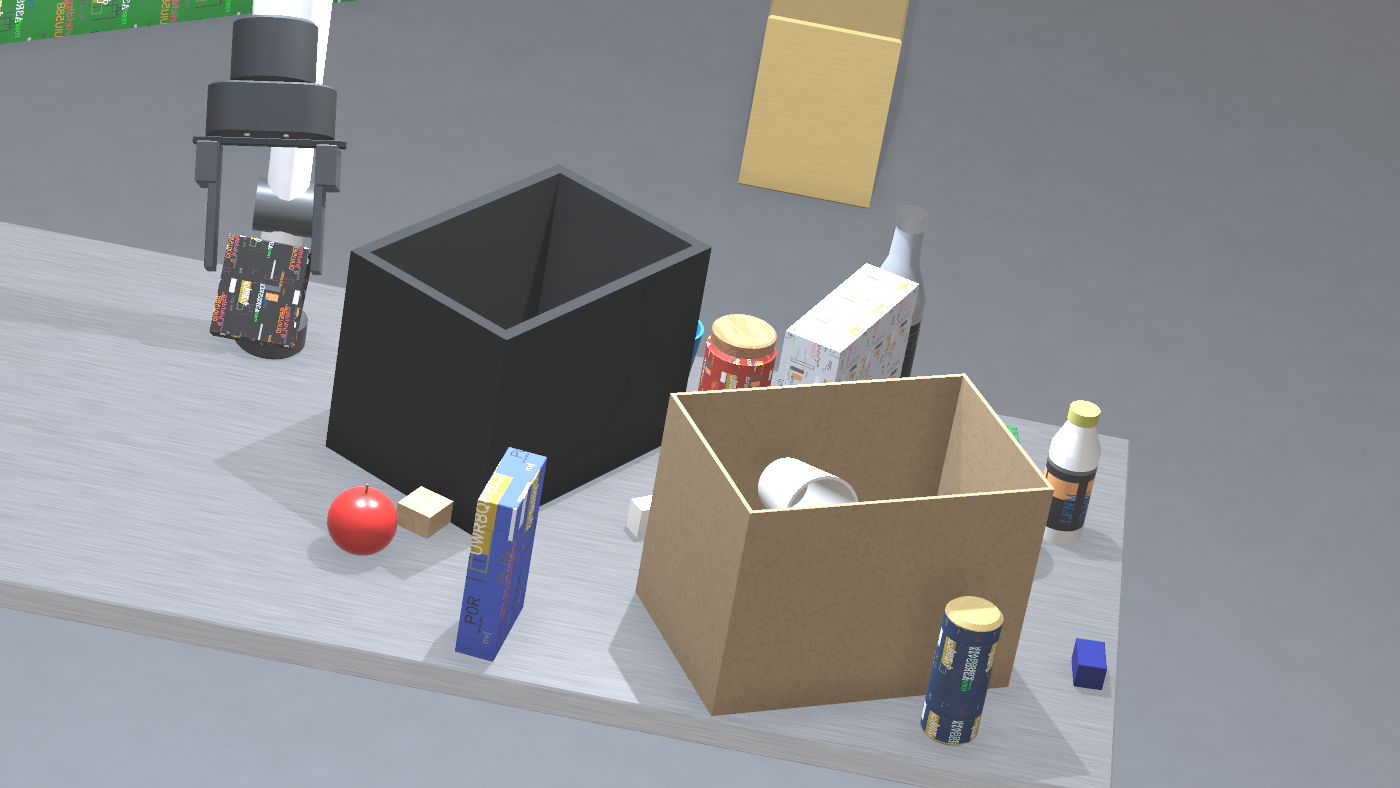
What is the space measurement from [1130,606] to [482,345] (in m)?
1.974

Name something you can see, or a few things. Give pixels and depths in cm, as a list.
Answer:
- block (424, 512): 400.7 cm

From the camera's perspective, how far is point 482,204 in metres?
4.130

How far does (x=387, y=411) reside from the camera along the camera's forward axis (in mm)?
4051

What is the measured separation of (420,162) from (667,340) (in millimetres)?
2394

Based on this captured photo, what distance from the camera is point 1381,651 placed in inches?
225.22

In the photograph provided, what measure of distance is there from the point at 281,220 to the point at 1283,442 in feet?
7.762

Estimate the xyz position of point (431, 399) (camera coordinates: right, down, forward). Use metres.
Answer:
(-0.253, 0.005, 4.006)

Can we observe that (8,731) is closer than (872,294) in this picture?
No

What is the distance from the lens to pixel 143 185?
20.628 ft

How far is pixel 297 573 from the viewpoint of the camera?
154.71 inches

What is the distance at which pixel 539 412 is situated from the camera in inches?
158.09

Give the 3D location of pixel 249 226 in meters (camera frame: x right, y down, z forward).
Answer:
(-0.661, -0.246, 6.232)

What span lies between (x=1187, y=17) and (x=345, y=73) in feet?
5.132

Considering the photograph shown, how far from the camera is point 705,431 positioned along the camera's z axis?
391.3 cm

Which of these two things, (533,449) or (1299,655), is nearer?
(533,449)

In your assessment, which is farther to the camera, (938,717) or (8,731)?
(8,731)

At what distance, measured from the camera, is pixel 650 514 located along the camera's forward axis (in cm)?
394.3
